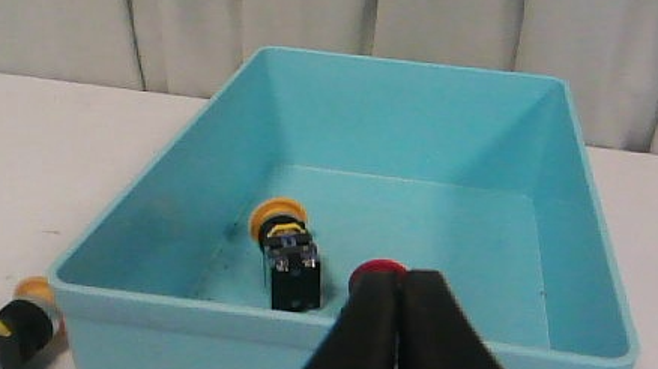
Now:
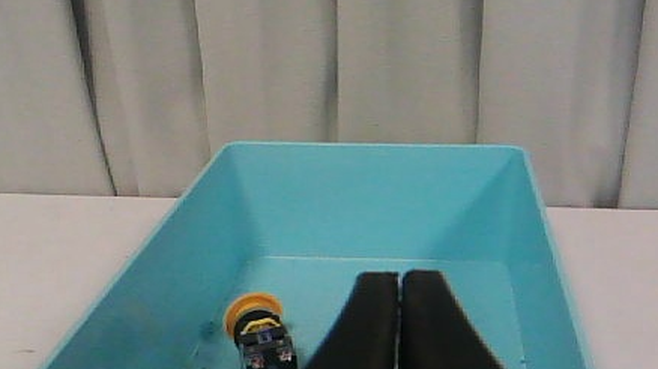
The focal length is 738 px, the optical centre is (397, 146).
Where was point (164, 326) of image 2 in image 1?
[190, 221]
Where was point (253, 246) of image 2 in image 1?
[280, 154]
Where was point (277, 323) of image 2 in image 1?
[302, 229]
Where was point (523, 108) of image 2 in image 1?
[566, 41]
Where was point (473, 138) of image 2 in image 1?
[512, 65]
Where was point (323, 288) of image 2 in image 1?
[347, 202]
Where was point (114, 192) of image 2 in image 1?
[144, 86]
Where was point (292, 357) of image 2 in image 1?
[316, 264]
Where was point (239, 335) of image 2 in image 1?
[265, 237]
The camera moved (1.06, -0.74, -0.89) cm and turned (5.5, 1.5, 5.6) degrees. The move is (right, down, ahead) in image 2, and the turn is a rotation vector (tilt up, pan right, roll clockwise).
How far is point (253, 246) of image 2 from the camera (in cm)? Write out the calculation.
Same point in image 1: (280, 154)
Lens distortion: small
Corrected for the turn = (280, 154) rotated by (-5.5, -1.5, -5.6) degrees = (264, 238)
Disparity in x = 264 - 253 = 11 px
Pixels from centre = 264 - 397 = -133 px
Depth = (focal length * move right - pixels from centre * move ahead) / disparity = (738 * 1.06 - (-133) * (-0.89)) / 11 = (782.28 - 118.37) / 11 = 663.91 / 11 = 60.4 cm
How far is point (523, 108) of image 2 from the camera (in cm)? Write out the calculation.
Same point in image 1: (566, 41)
Lens distortion: small
Corrected for the turn = (566, 41) rotated by (-5.5, -1.5, -5.6) degrees = (537, 98)
Disparity in x = 537 - 523 = 14 px
Pixels from centre = 537 - 397 = 140 px
Depth = (focal length * move right - pixels from centre * move ahead) / disparity = (738 * 1.06 - 140 * (-0.89)) / 14 = (782.28 - (-124.6)) / 14 = 906.88 / 14 = 64.8 cm
